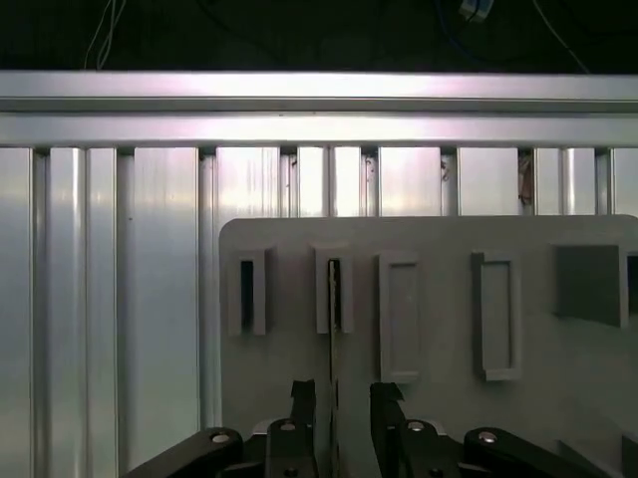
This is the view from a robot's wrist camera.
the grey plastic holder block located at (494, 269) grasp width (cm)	2.0
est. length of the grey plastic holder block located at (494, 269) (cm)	5.8
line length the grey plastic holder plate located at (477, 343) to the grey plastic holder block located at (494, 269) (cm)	3.6
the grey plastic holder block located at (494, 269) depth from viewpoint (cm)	18.0
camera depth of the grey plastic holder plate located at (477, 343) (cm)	18.4
